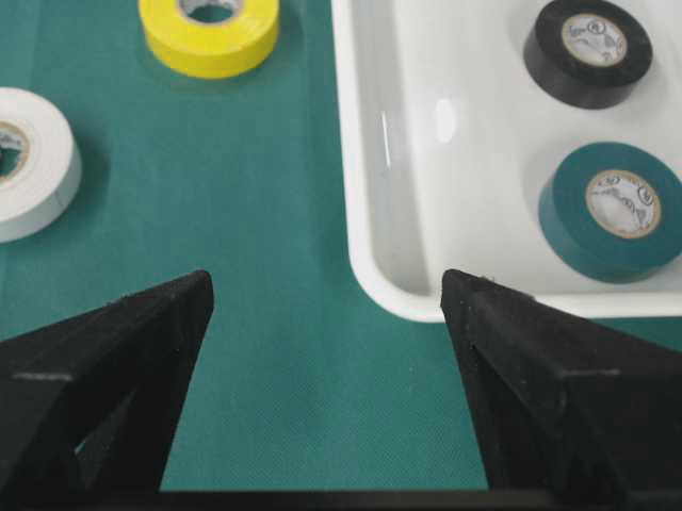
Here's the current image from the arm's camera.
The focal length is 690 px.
the surface at (125,237) camera depth (centimetres) ... 32.2
depth gap the surface at (509,241) vs the surface at (178,343) (centimetres) ... 20.6
further back: the surface at (71,407) or the surface at (334,464) ... surface at (334,464)
camera range to the surface at (417,203) (centimetres) ... 34.4
the surface at (509,241) distance from the surface at (178,343) (centimetres) ... 23.8
estimated depth of the surface at (583,333) (centimetres) ... 10.6
